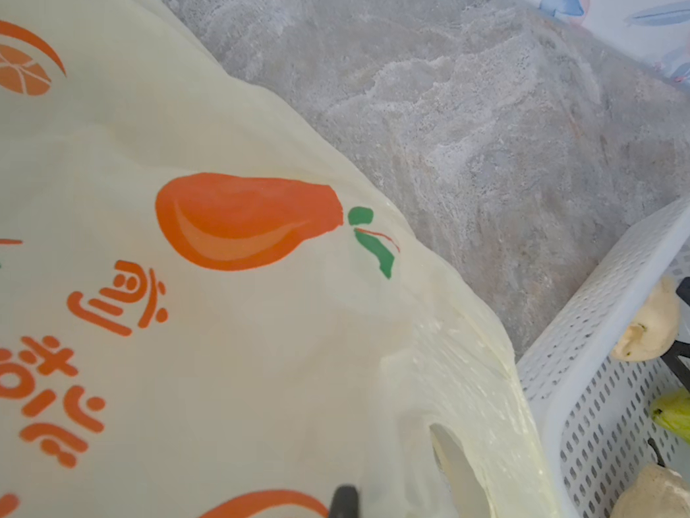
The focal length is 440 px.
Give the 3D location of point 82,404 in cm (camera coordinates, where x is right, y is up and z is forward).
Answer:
(-12.0, -6.2, 20.8)

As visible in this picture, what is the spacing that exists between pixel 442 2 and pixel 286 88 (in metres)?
0.17

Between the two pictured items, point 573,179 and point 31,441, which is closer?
point 31,441

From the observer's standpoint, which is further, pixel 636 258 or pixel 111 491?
pixel 636 258

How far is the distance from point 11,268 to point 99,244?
0.119 ft

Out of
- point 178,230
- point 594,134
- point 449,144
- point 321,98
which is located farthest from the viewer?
point 594,134

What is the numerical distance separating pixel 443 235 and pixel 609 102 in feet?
0.88

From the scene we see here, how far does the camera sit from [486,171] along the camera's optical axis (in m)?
0.36

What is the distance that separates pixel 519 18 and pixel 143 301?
0.39 metres

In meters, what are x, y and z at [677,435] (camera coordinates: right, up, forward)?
(0.317, -0.157, 0.413)

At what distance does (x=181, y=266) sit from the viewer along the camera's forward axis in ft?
0.77

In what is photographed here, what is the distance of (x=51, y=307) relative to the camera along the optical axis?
0.697ft

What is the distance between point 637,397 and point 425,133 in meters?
0.30

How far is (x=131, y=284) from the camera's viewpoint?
8.94 inches

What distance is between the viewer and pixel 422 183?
0.33 metres

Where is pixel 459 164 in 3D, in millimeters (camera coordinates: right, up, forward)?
(91, 69, 345)

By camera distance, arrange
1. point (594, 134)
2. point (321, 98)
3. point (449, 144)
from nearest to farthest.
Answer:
1. point (321, 98)
2. point (449, 144)
3. point (594, 134)

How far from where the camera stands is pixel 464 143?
351 mm

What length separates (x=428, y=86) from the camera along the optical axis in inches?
13.52

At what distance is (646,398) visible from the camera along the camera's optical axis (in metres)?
0.40

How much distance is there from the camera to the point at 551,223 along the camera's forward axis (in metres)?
0.38

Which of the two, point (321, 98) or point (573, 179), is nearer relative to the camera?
point (321, 98)

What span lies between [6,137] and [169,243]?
86 mm
